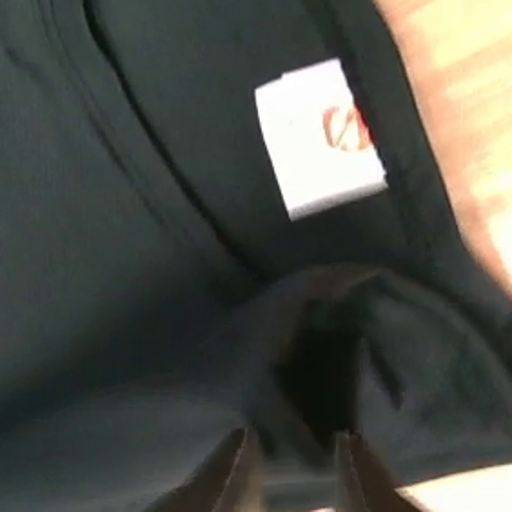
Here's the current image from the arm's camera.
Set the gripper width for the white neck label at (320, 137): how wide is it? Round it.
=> 1 inch
